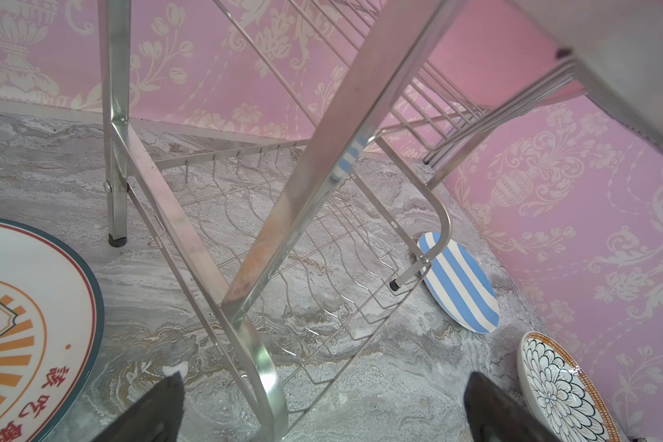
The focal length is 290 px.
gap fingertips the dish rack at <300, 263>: 317 millimeters
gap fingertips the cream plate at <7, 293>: 292 millimeters
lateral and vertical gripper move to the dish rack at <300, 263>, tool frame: 34 millimeters to the left, 144 millimeters down
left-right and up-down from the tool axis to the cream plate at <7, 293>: 257 millimeters to the left, 65 millimeters down
